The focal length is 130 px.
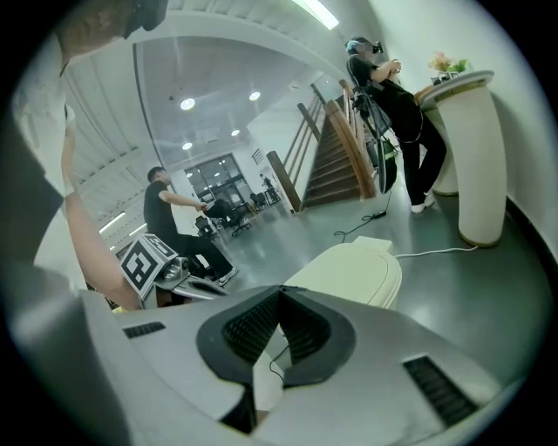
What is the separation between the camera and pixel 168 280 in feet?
0.481

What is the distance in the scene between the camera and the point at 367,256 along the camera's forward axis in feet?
0.860

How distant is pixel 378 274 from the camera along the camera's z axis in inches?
8.10

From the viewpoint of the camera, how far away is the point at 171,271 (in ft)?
0.533

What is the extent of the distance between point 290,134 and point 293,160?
30.20 inches

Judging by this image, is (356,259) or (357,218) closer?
(356,259)

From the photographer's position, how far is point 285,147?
8.934ft

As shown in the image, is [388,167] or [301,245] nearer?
[388,167]

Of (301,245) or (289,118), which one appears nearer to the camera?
(301,245)

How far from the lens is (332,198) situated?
2125 millimetres

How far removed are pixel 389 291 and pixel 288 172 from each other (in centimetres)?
271.5

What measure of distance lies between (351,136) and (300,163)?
5.499 feet

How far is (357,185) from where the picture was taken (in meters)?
1.758

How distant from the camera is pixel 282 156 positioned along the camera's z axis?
265.2cm

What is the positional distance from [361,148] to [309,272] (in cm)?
180.3

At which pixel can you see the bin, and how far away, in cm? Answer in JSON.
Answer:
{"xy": [352, 273], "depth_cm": 24.5}

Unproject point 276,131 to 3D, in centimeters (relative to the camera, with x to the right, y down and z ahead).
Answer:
(-2.8, -198.8, 265.4)

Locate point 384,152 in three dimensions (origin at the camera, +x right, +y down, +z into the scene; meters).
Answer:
(0.756, -0.474, 0.720)
